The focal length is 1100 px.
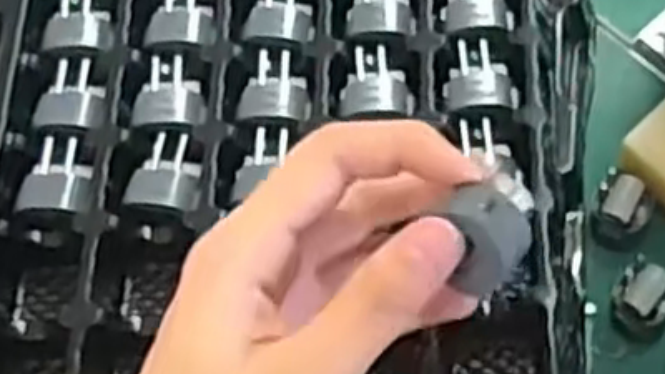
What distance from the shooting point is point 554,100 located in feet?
1.542

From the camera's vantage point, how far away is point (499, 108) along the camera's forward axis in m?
0.380

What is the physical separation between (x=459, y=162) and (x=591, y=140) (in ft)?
0.747

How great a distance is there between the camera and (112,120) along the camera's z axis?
40.1 centimetres

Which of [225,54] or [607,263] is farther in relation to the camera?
[607,263]

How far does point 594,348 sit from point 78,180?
0.694 ft

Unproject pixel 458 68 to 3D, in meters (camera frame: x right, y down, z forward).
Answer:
(0.045, -0.042, 0.392)

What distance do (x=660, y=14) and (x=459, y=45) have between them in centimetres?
16.0

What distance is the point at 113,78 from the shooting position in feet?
1.336

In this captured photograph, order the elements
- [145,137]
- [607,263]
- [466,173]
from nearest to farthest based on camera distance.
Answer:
[466,173]
[145,137]
[607,263]

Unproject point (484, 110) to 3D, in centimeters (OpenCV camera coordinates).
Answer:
(5.3, -2.7, 38.1)

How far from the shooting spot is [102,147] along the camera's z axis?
0.395 metres

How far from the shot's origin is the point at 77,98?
0.413 meters

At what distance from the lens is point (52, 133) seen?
405 millimetres

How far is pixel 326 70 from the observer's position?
1.297 ft

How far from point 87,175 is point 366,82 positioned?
4.05 inches

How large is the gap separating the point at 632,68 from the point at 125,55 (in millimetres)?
230

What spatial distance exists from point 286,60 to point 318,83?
0.018 meters

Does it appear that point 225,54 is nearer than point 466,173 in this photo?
No

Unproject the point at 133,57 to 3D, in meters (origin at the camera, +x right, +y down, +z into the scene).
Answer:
(-0.071, -0.047, 0.410)

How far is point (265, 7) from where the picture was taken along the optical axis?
41.4 cm

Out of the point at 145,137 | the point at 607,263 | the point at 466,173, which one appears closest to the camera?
the point at 466,173
